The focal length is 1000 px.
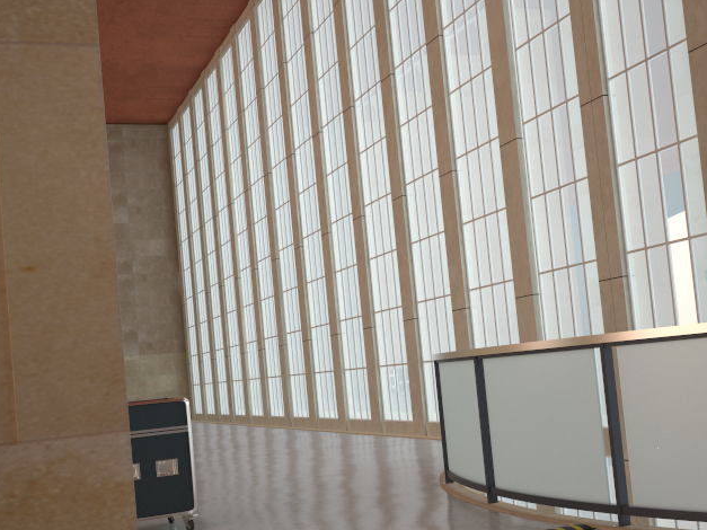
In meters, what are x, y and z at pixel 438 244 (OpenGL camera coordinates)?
(2.26, 0.55, -26.59)

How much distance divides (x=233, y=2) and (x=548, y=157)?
2454 centimetres

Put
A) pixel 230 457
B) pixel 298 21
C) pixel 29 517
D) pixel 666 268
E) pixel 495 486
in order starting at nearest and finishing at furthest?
pixel 29 517 < pixel 495 486 < pixel 666 268 < pixel 230 457 < pixel 298 21

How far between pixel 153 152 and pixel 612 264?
45188 millimetres

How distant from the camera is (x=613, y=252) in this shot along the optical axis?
62.0ft

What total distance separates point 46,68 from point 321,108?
2975 cm

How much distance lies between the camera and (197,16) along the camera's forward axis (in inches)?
1716

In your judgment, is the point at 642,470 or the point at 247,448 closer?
the point at 642,470

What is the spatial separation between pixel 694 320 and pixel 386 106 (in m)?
14.2

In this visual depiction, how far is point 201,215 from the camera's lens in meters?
53.3

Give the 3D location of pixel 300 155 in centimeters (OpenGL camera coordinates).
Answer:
(-194, 405, -3726)

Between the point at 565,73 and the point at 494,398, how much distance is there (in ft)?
37.4

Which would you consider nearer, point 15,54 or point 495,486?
point 15,54

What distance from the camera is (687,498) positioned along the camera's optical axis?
8.21m

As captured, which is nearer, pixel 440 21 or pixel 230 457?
pixel 230 457

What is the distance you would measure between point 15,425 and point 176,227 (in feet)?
182

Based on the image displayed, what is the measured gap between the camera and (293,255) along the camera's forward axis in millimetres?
38806

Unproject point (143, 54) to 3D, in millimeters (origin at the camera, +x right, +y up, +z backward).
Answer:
(-9805, 9845, -47933)

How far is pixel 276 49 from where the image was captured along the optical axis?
3896 centimetres

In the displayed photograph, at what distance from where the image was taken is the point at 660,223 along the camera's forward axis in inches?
700

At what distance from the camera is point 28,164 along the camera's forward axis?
530cm

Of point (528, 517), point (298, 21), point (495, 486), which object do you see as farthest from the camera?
point (298, 21)

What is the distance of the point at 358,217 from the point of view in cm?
3167
